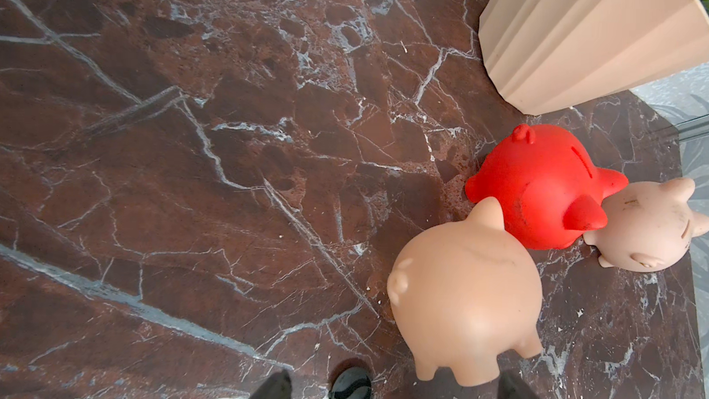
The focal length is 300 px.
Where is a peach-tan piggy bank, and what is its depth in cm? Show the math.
Pixel: (463, 279)
Endpoints: (402, 335), (534, 264)
Size in pixels = √((534 - 402)² + (335 - 264)²) = 150 px
Real size ≈ 10.6 cm
Depth = focal length · real size / size in pixels = 300 · 10.6 / 150 = 21.2 cm
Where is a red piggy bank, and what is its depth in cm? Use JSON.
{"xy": [550, 188], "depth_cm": 25.8}
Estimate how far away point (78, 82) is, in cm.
18.2
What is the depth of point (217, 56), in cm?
22.3
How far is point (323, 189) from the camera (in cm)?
25.0
